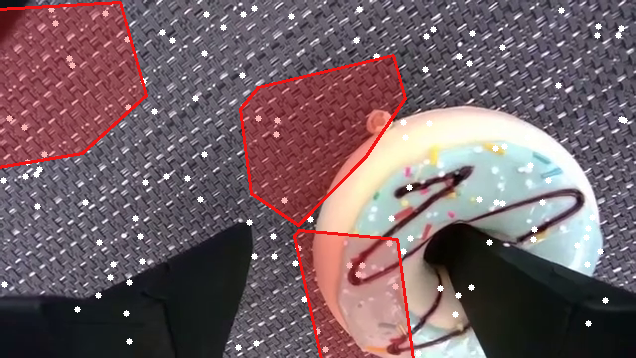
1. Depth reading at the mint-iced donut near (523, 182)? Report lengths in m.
Roughly 0.082 m from the viewpoint.
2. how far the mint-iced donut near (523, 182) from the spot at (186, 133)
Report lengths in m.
roughly 0.100 m
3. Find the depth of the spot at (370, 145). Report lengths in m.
The spot at (370, 145) sits about 0.091 m away.
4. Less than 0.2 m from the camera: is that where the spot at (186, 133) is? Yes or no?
Yes.
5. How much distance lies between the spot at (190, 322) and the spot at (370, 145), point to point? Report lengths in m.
Close to 0.062 m.
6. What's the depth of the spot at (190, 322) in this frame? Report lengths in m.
0.067 m from the camera.
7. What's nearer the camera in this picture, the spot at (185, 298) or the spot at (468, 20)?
It looks like the spot at (185, 298) is nearer.
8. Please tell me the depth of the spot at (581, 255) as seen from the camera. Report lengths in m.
0.088 m, roughly.
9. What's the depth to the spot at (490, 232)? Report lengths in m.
It's about 0.088 m away.
